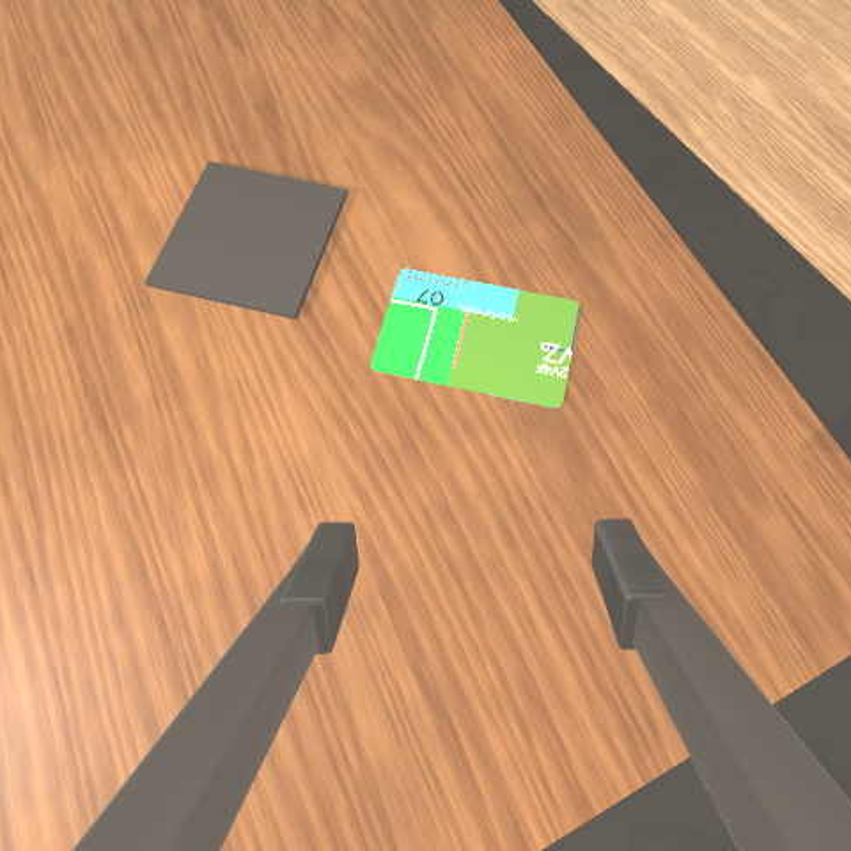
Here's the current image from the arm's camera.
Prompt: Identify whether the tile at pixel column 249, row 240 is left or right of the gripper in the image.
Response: I'd say left.

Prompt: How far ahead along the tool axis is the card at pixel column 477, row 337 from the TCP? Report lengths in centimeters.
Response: Approx. 11.6 cm.

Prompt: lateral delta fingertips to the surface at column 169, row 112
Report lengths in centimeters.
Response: 16.3 cm to the left, approximately.

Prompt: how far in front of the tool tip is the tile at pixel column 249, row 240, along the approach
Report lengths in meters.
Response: I'd say 0.149 m.

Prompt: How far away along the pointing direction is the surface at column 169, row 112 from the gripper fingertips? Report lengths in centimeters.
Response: 20.7 cm forward.

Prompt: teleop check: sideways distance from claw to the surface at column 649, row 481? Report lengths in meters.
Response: My estimate is 0.072 m to the right.

